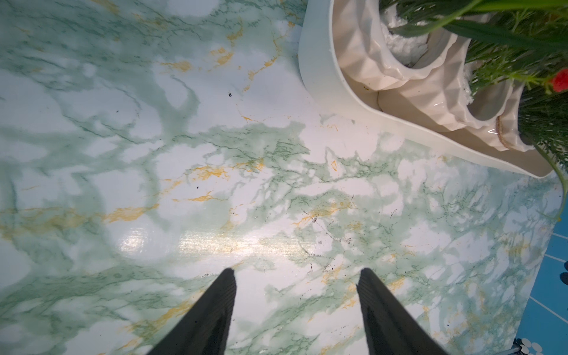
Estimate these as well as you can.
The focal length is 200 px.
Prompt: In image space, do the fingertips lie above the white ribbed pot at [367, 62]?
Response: no

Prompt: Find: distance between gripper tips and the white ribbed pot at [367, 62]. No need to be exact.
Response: 137 millimetres

